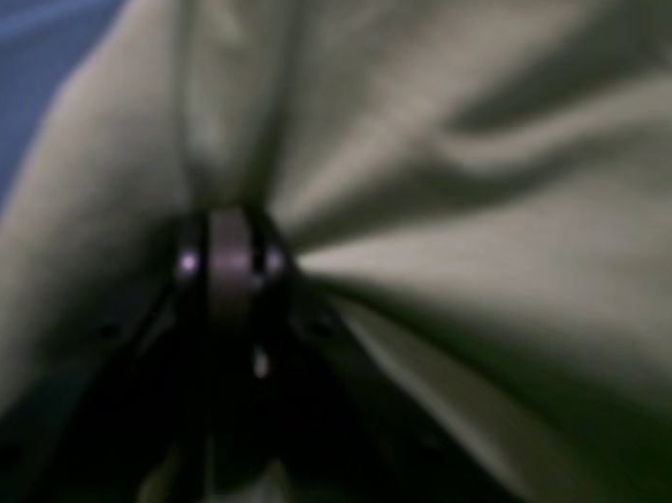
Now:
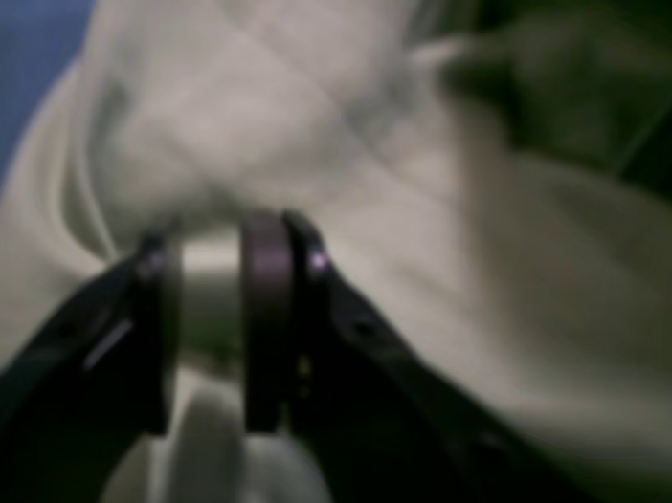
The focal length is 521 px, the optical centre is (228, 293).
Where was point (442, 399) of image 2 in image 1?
on the gripper
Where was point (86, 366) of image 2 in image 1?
on the gripper
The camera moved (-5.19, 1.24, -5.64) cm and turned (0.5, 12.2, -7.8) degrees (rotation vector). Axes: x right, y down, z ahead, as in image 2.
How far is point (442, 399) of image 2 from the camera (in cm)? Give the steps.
Same point in image 1: it moves with the camera, so can't triangulate
Estimated depth ≈ 6.9 cm
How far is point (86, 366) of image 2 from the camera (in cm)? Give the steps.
Same point in image 1: it moves with the camera, so can't triangulate
Estimated depth ≈ 7.9 cm
